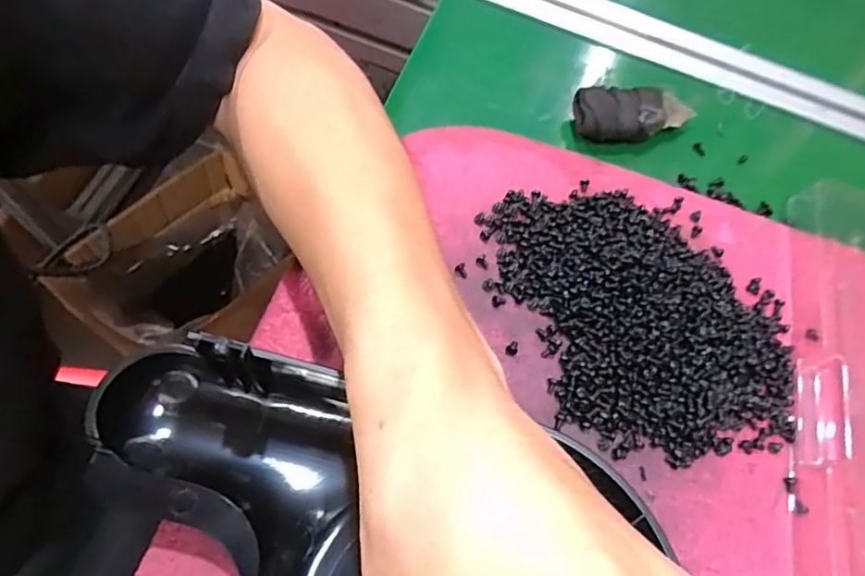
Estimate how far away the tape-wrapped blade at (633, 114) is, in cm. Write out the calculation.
Edge pixels: (572, 113), (694, 115)
True span ≈ 6.8 cm
Span in the image = √((694 - 572)² + (115 - 113)²) = 122 px
Focal length ≈ 560 px
Depth = focal length · true span / span in the image = 560 · 6.8 / 122 = 31.2 cm
